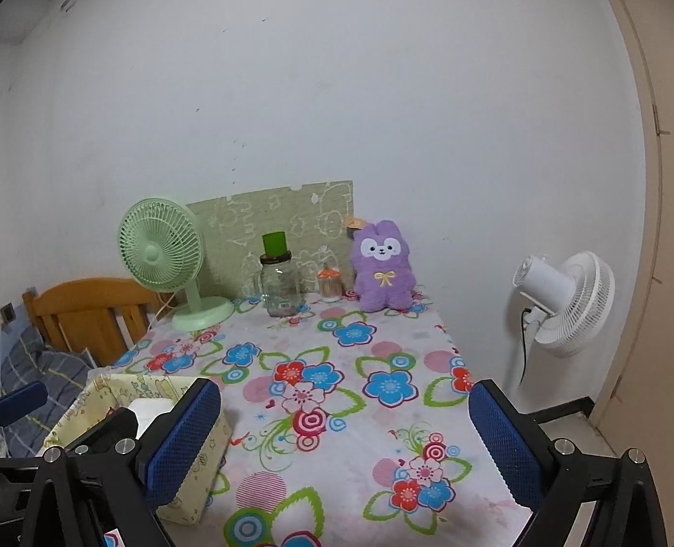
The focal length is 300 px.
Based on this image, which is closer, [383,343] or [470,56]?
[383,343]

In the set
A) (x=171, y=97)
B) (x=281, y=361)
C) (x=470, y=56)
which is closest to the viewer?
(x=281, y=361)

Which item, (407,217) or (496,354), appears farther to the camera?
(496,354)

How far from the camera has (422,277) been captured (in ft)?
2.58

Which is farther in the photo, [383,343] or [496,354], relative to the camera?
[496,354]

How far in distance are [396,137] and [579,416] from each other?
142.0 cm

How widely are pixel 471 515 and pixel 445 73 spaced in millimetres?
875

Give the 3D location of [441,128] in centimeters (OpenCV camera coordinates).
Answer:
(25.9, -36.9, 66.5)

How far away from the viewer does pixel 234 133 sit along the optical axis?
26.89 inches

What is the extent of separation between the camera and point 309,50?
609 millimetres

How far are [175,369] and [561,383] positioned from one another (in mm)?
1327

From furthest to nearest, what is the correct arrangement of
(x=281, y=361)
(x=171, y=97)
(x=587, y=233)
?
(x=587, y=233)
(x=171, y=97)
(x=281, y=361)

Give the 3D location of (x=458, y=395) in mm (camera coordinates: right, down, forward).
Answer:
(170, 169, 374)

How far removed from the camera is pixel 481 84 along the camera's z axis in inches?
24.21

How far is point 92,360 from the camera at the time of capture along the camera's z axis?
84.9cm

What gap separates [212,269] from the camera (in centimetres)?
80.0

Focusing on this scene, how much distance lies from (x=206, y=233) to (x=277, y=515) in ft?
2.34

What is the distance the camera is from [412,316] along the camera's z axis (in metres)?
0.61

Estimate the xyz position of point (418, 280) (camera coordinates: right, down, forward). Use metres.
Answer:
(0.220, 0.016, 0.788)

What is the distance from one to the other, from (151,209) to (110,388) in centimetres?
36.2

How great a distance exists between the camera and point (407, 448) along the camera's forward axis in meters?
0.30

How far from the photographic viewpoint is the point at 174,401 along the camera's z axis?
31.7 cm

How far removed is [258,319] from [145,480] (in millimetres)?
643
